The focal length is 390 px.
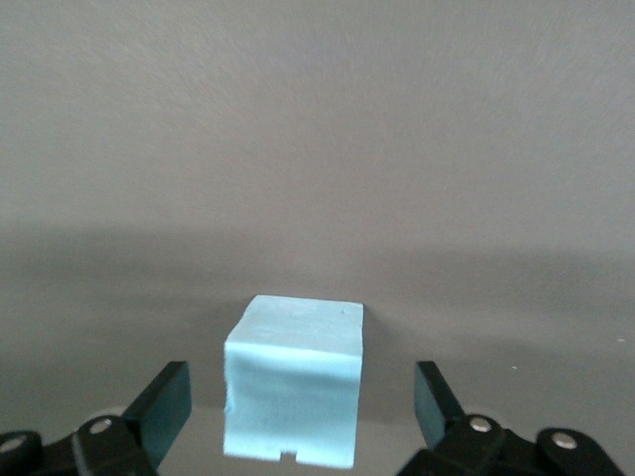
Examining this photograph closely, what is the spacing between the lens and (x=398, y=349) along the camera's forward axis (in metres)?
0.22

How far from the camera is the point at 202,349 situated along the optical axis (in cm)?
22.4

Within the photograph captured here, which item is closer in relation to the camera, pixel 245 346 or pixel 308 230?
pixel 245 346

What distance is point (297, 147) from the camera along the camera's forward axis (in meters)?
0.20

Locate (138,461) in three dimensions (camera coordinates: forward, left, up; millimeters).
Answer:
(87, 41, -51)

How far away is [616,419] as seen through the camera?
223mm

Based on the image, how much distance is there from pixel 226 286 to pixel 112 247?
0.222 ft

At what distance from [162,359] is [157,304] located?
0.03 metres

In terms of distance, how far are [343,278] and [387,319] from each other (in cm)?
3.5

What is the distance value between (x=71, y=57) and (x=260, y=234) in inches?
5.19

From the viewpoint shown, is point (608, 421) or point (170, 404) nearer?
point (170, 404)

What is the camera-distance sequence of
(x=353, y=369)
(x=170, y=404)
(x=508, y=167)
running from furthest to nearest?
(x=508, y=167) > (x=353, y=369) > (x=170, y=404)

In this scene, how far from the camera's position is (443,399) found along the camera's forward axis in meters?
0.12

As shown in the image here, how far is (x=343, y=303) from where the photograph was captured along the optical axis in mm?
214

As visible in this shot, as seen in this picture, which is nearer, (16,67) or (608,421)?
(16,67)

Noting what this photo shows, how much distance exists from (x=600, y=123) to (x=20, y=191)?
30.9cm

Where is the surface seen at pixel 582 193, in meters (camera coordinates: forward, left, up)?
(0.198, -0.136, 0.024)

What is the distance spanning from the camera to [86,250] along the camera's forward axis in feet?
0.71

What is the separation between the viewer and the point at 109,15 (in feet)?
0.62

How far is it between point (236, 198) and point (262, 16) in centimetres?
9.1

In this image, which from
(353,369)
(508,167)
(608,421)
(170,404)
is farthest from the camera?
(608,421)

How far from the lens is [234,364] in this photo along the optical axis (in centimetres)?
16.8

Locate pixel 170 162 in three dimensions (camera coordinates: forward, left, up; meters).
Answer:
(0.203, 0.080, 0.041)
